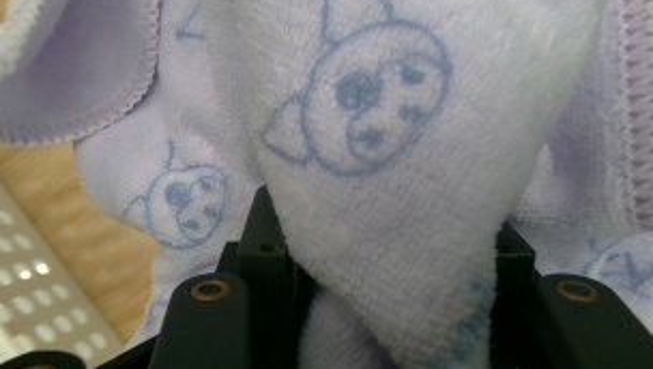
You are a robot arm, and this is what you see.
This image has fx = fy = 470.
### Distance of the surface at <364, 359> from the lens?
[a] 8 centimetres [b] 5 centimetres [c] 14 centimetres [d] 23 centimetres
a

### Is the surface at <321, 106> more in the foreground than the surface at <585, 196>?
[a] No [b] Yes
b

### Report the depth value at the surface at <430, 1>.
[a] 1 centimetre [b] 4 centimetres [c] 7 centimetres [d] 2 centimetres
c

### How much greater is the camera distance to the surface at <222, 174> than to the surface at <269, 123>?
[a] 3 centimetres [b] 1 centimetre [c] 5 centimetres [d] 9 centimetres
c

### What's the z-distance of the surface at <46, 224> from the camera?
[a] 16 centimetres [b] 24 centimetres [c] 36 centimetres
b

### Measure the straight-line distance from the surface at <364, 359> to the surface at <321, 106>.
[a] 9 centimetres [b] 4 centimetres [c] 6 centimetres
b

